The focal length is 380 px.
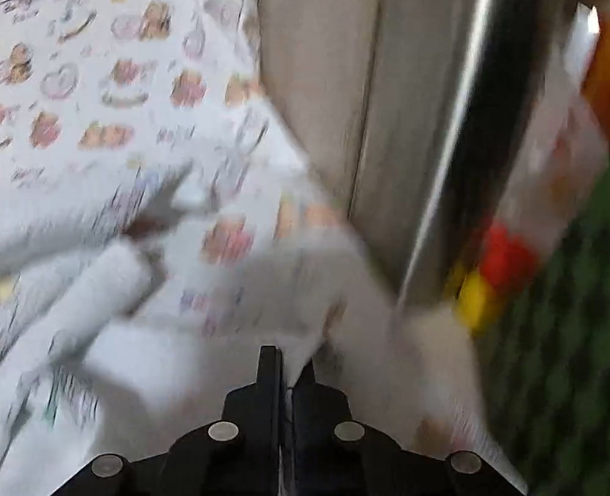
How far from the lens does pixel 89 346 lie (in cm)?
13.4

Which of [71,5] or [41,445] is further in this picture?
[71,5]

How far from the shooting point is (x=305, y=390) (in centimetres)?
9.1

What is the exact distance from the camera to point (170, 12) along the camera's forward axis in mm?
255

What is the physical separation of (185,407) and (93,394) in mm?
36

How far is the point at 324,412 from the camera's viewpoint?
82 mm

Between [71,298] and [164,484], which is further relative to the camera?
[71,298]

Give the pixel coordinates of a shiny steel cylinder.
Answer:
[480,91]

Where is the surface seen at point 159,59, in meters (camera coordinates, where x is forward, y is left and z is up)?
(0.265, 0.117, 0.156)

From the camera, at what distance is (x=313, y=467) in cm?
6.7

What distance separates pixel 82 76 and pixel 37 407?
26.5cm

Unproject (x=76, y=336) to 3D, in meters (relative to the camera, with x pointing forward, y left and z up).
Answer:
(0.130, 0.093, -0.036)

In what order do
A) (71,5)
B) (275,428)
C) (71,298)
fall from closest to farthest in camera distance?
1. (275,428)
2. (71,298)
3. (71,5)

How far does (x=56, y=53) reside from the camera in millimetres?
236

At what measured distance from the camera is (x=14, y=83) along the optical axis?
0.23 metres

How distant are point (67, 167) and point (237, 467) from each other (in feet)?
0.90

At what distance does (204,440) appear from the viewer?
0.226ft
